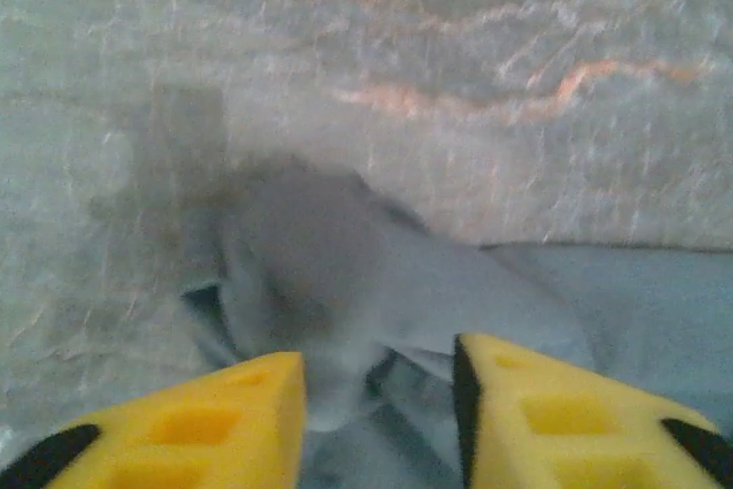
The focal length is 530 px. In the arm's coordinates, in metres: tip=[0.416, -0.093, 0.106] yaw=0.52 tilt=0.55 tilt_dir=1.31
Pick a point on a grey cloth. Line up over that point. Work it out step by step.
Grey cloth: pixel (333, 274)
Spot straight below the gripper: (286, 268)
Error right in the picture ≈ 0.014 m
Error up in the picture ≈ -0.002 m
Picture right, in the arm's axes = (cos(yaw), sin(yaw)) = (cos(0.52), sin(0.52)) = (0.868, 0.497)
Picture up, in the arm's axes = (-sin(yaw), cos(yaw)) = (-0.497, 0.868)
Move = error right * picture right + error up * picture up = 0.014 * (0.868, 0.497) + (-0.002) * (-0.497, 0.868) = (0.013, 0.005) m
New position = tip + move = (0.416, -0.093) + (0.013, 0.005) = (0.429, -0.088) m
Distance to move = sqrt(0.013^2 + 0.005^2) = 0.014 m
Lined up already (within 0.02 m)? 0.014 < 0.02, so yes
